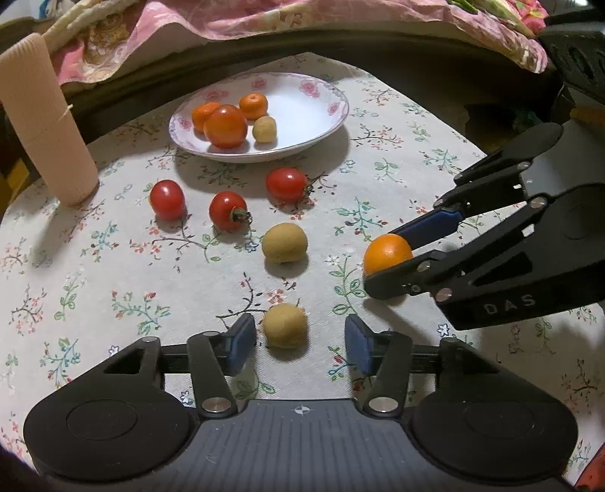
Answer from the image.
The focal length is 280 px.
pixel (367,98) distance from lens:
0.32m.
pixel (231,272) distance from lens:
0.19m.
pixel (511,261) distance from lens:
0.08m.
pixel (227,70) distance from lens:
0.29m.
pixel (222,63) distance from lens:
0.28m.
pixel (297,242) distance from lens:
0.18m.
